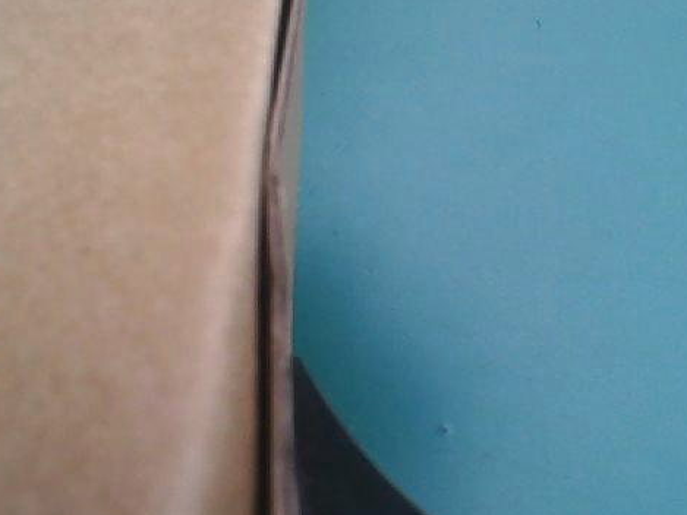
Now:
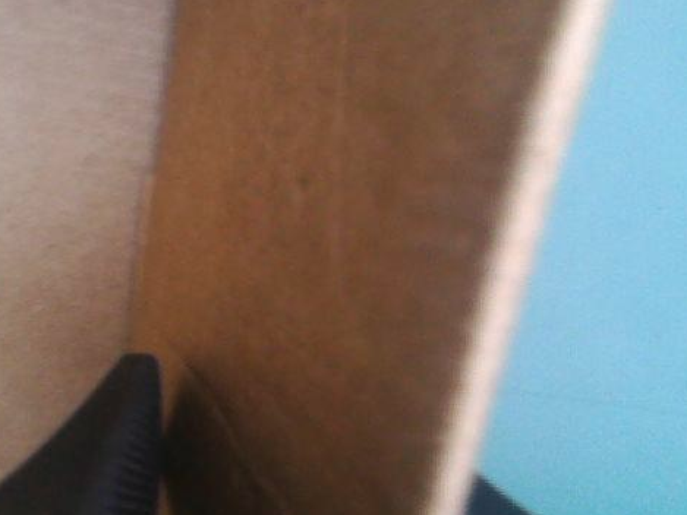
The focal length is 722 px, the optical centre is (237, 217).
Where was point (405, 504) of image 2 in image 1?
on the gripper
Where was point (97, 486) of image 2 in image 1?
on the gripper
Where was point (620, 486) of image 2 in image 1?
[616, 331]
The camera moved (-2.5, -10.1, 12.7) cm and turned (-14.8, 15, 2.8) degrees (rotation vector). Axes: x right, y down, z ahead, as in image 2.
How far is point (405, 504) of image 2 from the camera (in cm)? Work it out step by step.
Match in image 1: it moves with the camera, so can't triangulate
Depth by eye: about 6.4 cm
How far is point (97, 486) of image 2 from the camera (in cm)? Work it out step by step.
Match in image 1: it moves with the camera, so can't triangulate
Depth by eye: about 8.0 cm
